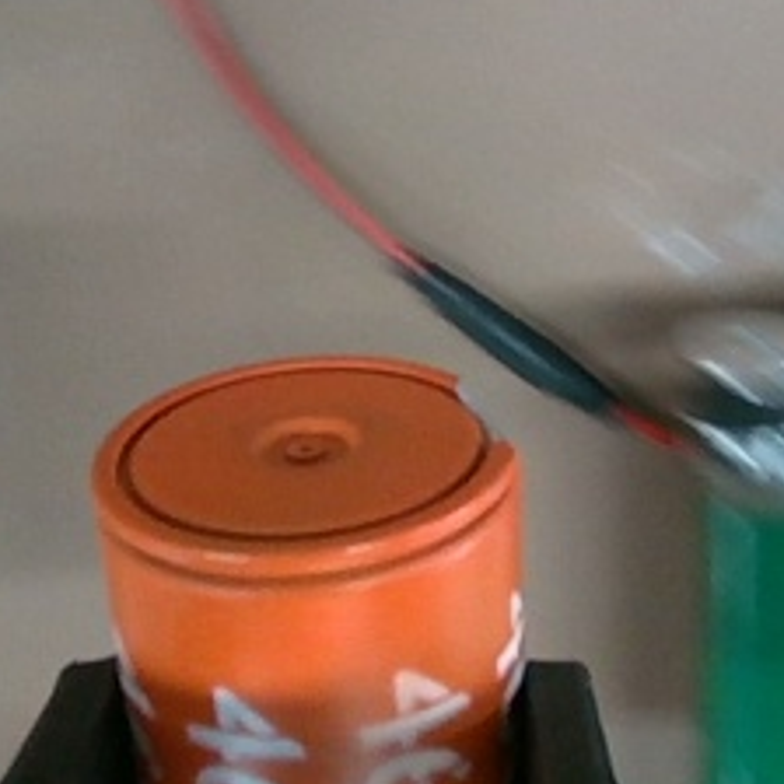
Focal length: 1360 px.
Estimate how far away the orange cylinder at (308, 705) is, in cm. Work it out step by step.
Actual size ≈ 3.9 cm
Edges: (132, 714), (513, 695)
Size in pixels = sqrt((513 - 132)^2 + (714 - 695)^2) = 381 px
Distance = focal length * actual size / size in pixels = 1360 * 3.9 / 381 = 13.9 cm
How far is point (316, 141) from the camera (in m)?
0.299
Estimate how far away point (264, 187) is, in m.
0.302
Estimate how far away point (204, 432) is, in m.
0.151
